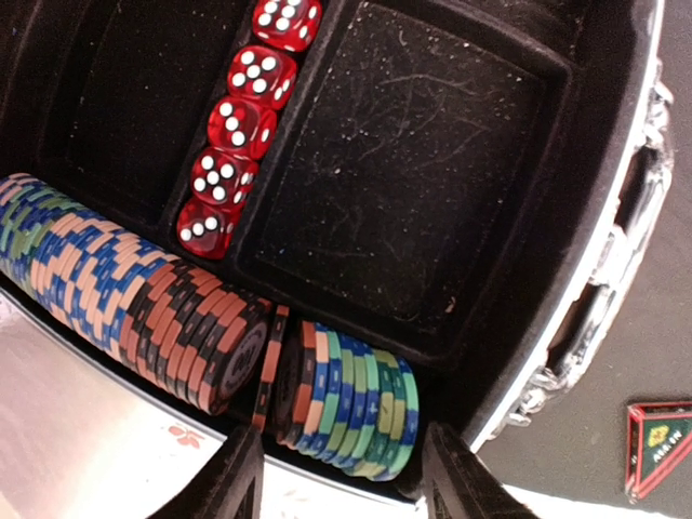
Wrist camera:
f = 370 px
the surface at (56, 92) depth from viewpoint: 10.4 cm
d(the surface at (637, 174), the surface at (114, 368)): 19.7 cm
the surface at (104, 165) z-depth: 12.1 cm
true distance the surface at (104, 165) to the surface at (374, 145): 10.3 cm
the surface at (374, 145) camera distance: 10.9 cm
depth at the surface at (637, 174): 10.2 cm
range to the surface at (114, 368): 10.6 cm
